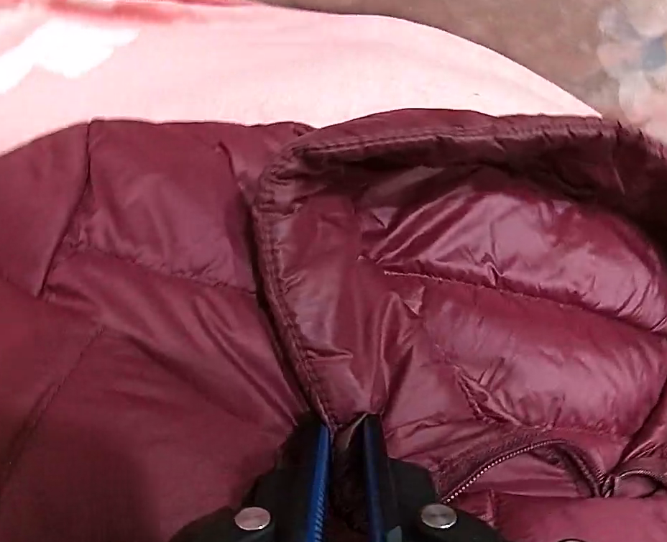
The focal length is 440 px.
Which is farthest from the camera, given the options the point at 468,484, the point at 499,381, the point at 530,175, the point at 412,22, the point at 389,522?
the point at 412,22

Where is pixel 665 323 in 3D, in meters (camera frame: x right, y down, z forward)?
(0.152, 0.020, 0.161)

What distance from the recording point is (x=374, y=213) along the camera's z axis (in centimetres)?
15.2

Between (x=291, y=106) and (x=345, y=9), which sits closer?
(x=291, y=106)

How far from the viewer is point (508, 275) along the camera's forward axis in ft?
0.513

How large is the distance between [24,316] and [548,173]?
0.631 ft

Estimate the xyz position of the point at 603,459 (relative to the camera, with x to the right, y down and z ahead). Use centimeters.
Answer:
(9.6, 6.4, 12.5)

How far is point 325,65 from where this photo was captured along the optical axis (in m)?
0.227

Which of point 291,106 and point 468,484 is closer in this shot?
point 468,484

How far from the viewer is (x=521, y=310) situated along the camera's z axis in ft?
0.493

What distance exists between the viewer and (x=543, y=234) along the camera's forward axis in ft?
0.541

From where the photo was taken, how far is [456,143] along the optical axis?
140mm

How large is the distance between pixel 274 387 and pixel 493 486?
0.227ft

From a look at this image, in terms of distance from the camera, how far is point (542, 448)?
0.392 ft

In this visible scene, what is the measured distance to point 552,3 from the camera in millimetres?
246

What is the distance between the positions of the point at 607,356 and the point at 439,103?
15.3 cm

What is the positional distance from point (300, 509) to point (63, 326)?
0.080 m

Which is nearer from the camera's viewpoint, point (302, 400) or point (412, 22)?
point (302, 400)

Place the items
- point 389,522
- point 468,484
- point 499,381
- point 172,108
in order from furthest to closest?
point 172,108, point 499,381, point 468,484, point 389,522

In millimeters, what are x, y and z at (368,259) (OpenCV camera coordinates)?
(11, -4, 143)

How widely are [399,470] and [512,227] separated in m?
0.110

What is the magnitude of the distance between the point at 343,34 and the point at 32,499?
28.5cm

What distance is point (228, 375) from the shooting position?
4.40 inches
